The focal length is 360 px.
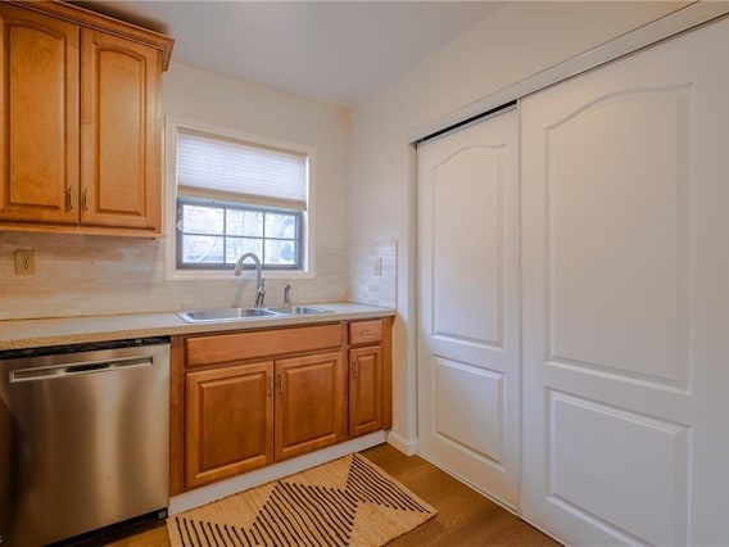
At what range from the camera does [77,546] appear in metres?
1.54

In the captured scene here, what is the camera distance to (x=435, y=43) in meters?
2.13

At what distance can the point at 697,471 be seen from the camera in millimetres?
1250

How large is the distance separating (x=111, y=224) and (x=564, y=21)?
232 cm

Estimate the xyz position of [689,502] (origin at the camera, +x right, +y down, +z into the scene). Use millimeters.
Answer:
(1111, 783, 1265)

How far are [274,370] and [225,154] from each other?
152 centimetres

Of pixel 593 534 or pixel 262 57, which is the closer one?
pixel 593 534

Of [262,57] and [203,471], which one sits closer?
[203,471]

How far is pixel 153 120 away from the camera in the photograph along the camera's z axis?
1.92 meters

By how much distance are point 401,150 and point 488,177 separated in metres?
0.72

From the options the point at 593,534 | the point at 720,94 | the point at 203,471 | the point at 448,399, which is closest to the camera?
the point at 720,94

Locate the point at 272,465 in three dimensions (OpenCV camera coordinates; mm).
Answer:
(-519, 1080, 2040)

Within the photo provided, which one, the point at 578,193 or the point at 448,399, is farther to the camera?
the point at 448,399

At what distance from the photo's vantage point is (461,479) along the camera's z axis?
6.86 feet

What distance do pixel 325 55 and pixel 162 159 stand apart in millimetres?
1177

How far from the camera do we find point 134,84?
1868mm

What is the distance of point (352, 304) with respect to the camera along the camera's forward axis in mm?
2821

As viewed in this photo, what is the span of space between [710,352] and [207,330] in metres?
2.00

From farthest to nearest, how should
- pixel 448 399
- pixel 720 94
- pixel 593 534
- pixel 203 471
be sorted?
pixel 448 399, pixel 203 471, pixel 593 534, pixel 720 94

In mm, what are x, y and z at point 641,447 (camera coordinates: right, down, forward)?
(1034, 651, 1382)

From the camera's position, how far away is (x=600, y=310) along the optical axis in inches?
58.8

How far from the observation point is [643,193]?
54.0 inches

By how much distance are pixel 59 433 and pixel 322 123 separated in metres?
2.51
